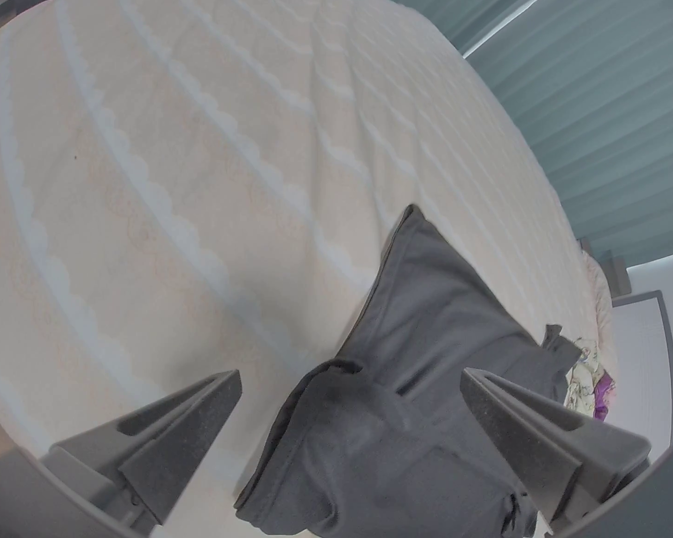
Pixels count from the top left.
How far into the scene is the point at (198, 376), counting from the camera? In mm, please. 120 mm
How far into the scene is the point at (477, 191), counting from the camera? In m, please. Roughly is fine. 0.34 m
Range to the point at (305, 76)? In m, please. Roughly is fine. 0.21 m
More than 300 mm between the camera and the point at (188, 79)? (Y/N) N
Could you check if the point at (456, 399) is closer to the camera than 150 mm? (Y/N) N
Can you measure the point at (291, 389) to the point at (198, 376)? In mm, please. 57 mm
